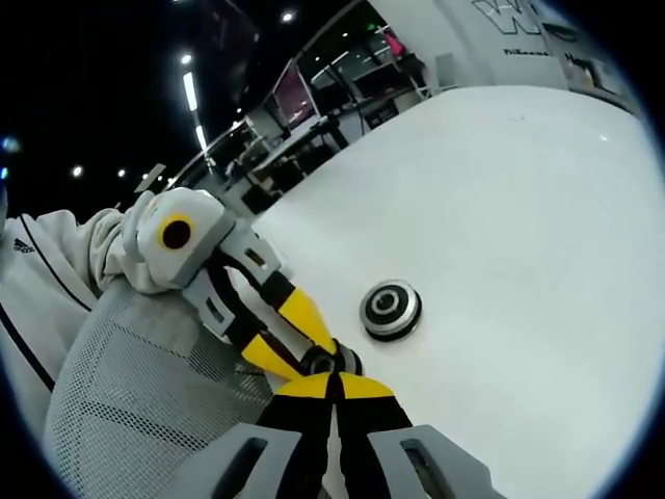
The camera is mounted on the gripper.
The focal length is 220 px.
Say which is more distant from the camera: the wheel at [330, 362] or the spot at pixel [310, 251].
The spot at pixel [310, 251].

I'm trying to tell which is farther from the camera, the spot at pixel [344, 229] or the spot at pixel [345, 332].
The spot at pixel [344, 229].

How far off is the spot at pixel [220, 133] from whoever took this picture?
364.4 cm.

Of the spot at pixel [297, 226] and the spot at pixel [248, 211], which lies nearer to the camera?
The spot at pixel [297, 226].

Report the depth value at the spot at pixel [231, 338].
13.7 cm.

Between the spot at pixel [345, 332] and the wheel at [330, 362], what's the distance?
3.9 cm.

